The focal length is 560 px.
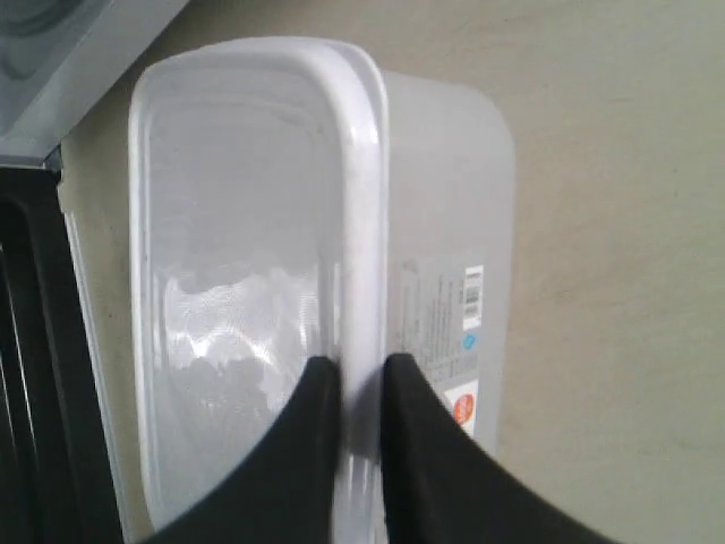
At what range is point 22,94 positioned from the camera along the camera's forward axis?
0.313 m

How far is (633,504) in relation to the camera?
0.174 meters

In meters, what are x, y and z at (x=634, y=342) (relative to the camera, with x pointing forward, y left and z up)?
(0.174, -0.085, -0.029)

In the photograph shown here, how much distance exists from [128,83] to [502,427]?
30.6cm

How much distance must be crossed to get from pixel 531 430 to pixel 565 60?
12.6cm

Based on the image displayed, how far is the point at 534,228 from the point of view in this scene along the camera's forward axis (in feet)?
0.636

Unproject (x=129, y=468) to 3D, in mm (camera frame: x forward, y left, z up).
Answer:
(341, 140, -133)

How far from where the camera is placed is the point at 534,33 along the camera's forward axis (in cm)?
19.3

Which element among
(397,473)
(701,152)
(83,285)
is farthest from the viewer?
(83,285)

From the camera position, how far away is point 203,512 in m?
0.066

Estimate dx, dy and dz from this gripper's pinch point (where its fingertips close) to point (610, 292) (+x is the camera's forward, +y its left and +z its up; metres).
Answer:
(0.058, -0.077, 0.020)

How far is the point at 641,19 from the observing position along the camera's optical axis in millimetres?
171

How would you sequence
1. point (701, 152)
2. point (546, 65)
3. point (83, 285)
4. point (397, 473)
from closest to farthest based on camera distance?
point (397, 473)
point (701, 152)
point (546, 65)
point (83, 285)

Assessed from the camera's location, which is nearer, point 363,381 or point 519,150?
point 363,381

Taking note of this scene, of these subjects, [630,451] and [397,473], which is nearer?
[397,473]

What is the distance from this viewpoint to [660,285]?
0.555 ft

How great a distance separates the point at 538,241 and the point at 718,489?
88mm

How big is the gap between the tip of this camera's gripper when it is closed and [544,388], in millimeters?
95

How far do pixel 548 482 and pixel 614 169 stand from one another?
0.106 meters

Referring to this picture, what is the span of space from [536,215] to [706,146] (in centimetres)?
5.3

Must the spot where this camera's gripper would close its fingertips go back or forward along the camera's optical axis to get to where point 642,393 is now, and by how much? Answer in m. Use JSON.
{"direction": "forward", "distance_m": 0.052}

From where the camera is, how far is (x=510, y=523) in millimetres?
62

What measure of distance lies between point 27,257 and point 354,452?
0.998 feet

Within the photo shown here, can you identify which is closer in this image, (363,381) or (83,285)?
(363,381)

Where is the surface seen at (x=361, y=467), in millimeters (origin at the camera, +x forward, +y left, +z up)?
(111, 0, -43)

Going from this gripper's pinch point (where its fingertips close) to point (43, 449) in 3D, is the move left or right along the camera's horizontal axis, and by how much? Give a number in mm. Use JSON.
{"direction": "left", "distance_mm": 176}

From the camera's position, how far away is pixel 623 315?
0.176 m
